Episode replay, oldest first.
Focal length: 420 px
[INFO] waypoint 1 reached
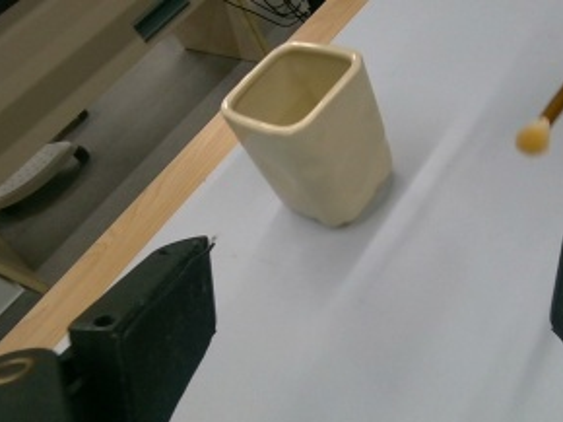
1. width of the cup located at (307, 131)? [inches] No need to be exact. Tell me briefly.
Just about 4 inches.
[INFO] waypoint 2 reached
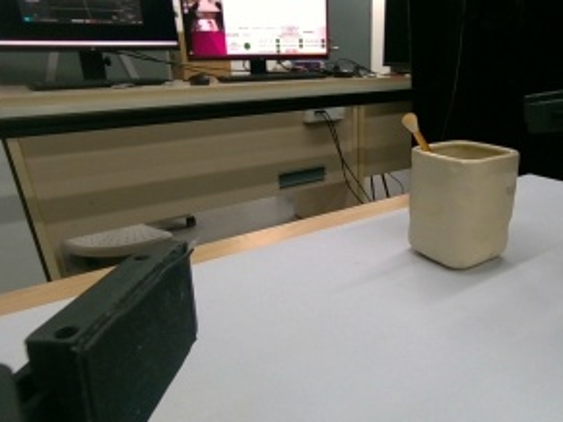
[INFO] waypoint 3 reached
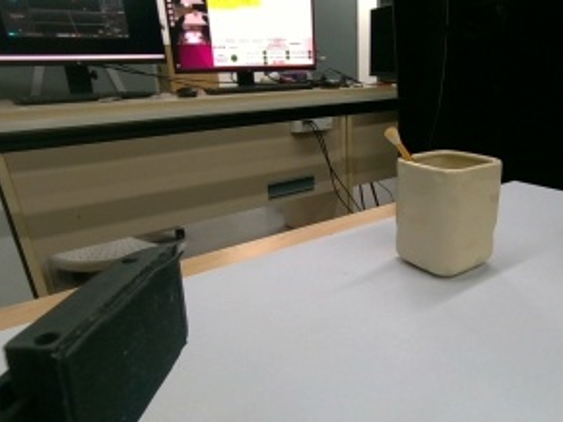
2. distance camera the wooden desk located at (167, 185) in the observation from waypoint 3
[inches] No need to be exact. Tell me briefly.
Somewhere near 55 inches.
